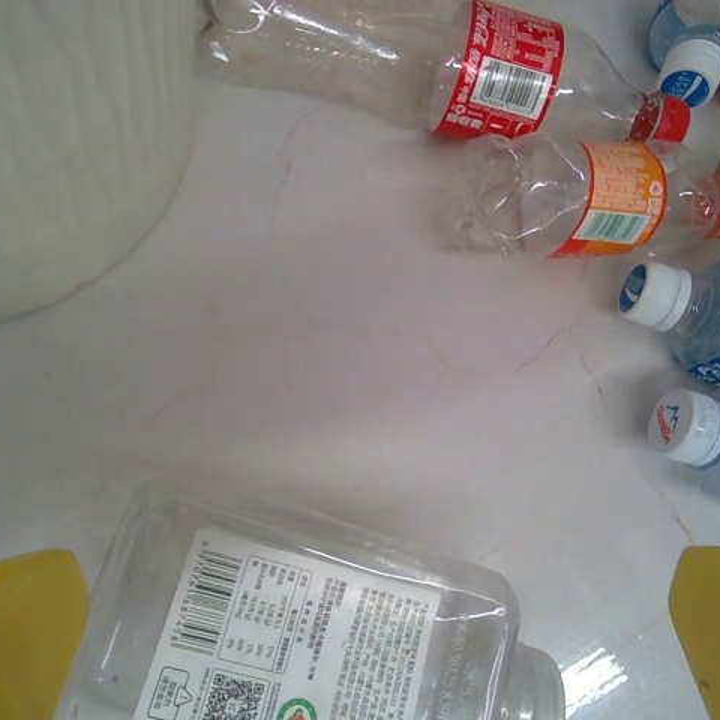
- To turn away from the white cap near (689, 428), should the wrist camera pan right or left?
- Left
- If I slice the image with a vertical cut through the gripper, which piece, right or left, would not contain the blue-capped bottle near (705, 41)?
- Left
